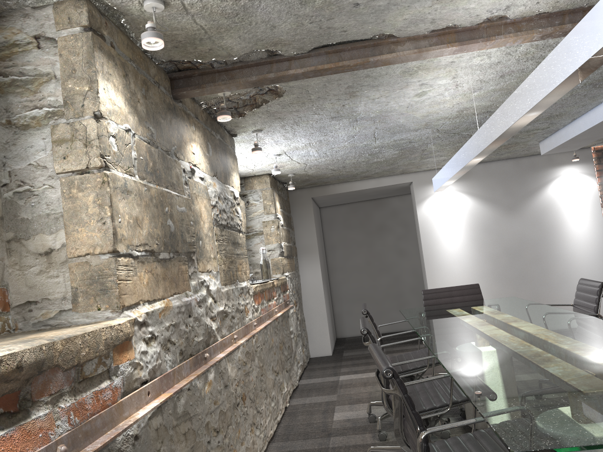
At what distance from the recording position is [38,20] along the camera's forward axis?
1745 millimetres

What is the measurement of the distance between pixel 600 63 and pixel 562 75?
0.42 feet

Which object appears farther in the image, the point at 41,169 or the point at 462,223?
the point at 462,223

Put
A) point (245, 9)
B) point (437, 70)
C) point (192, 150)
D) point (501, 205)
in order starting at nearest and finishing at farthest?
point (245, 9) → point (192, 150) → point (437, 70) → point (501, 205)

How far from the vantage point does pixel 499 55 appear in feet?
9.15

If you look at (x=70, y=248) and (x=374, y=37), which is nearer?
(x=70, y=248)

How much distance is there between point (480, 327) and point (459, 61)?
145 cm

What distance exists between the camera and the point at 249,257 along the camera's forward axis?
5.35m

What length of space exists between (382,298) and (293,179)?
2.81m

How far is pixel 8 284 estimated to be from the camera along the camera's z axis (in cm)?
167

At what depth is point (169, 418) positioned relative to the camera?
6.28 feet

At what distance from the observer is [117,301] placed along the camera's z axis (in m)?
1.67

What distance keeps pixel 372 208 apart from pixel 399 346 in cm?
229

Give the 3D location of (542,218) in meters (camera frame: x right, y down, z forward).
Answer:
(2.95, -0.09, 6.38)

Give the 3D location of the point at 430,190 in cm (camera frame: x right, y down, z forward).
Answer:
(162, -44, 655)

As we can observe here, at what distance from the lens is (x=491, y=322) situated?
3.00 m

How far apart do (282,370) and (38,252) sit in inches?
118

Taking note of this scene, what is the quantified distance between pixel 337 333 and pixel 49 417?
6.91m

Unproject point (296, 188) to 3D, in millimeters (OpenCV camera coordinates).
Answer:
(-64, -483, 6634)

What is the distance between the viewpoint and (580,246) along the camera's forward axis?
6.31 metres

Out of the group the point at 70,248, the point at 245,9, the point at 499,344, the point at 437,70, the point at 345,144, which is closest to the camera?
the point at 70,248

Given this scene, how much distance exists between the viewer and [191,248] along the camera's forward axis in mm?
2428
